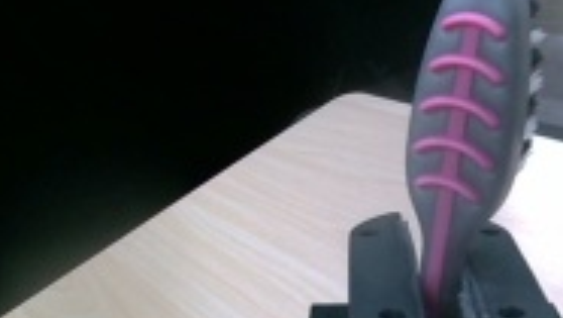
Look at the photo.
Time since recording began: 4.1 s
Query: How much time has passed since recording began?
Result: 4.1 s
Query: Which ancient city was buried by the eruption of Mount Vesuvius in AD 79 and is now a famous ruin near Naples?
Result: The city was Pompeii.
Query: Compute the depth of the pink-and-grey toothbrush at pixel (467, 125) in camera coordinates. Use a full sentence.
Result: The image puts the pink-and-grey toothbrush at pixel (467, 125) at a depth of 3.2 inches.
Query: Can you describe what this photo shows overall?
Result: A brush-like item with a ribbed back and bristles along one side stands upright near the gripper on the right. Behind it is a tabletop with a wood-grain look, and the area to the left is very dark.
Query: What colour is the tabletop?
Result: The tabletop is a pale beige, like light wood.
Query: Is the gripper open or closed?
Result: Closed around an object
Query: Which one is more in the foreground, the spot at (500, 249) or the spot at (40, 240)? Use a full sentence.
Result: In the comparison between the spot at (500, 249) and the spot at (40, 240), the closer to the camera is the spot at (500, 249).
